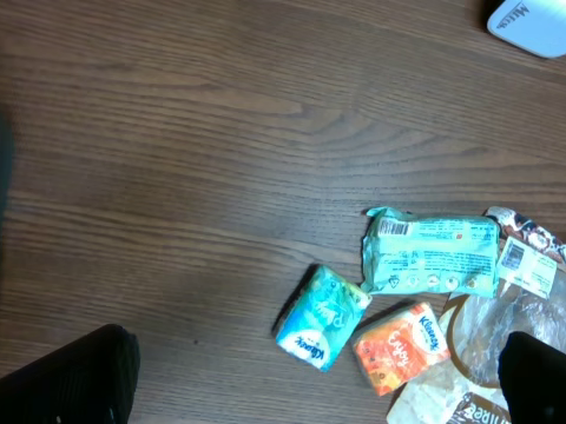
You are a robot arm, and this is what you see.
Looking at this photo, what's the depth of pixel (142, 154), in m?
0.328 m.
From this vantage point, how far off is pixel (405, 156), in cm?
34.9 cm.
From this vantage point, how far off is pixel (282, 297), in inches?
13.2 in.
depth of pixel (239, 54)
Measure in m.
0.338 m.
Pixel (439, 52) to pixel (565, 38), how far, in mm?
113 mm.
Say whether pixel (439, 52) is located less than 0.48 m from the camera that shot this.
Yep.
